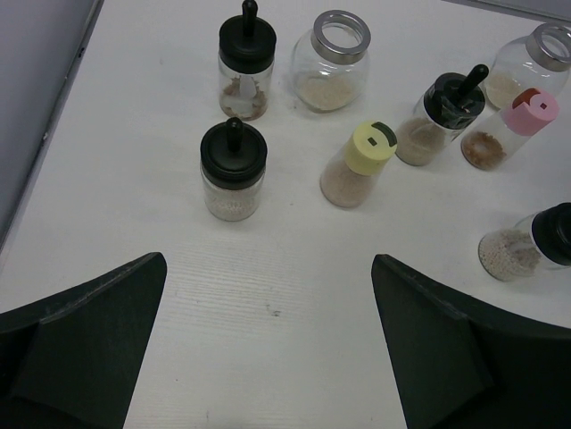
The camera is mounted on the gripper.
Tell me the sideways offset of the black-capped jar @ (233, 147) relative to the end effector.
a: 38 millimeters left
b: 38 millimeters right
a
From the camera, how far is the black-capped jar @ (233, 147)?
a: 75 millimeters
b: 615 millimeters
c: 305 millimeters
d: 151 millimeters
c
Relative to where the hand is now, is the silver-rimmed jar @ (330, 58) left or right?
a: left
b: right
b
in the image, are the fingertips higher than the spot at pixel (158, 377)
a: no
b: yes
b
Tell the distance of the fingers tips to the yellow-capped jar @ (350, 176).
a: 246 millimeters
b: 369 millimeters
a
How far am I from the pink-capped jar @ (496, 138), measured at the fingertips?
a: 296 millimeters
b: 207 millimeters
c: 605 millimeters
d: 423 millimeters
d
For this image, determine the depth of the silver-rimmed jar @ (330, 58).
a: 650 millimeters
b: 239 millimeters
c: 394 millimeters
c
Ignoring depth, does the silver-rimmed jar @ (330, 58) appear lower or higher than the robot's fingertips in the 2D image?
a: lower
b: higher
b
